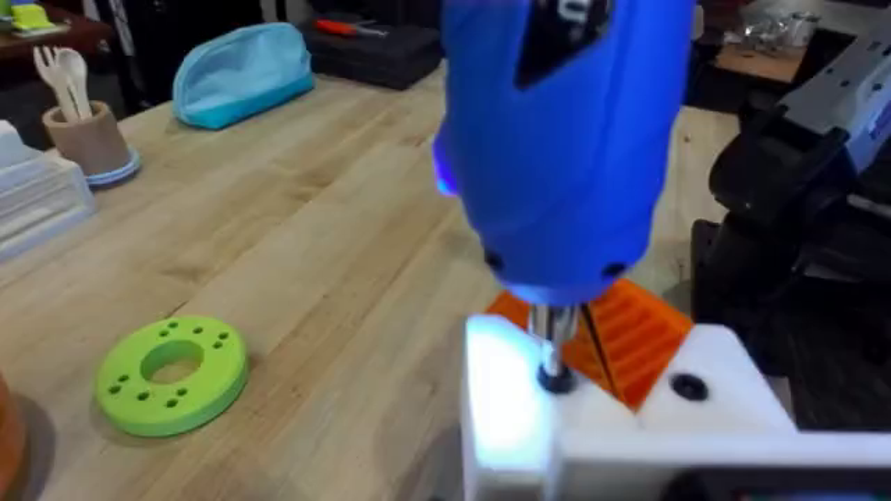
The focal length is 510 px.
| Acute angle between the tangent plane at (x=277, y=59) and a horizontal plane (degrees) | 65° |
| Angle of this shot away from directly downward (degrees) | 53° |
